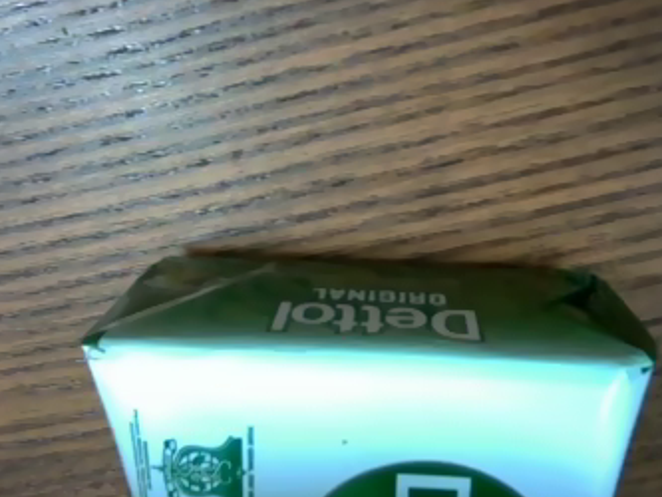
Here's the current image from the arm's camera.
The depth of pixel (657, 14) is 7.1 centimetres.
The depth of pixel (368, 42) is 7.6 centimetres.
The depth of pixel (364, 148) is 8.0 centimetres.
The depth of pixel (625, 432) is 6.0 centimetres.
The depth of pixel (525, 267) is 8.1 centimetres.
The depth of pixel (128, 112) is 8.3 centimetres.
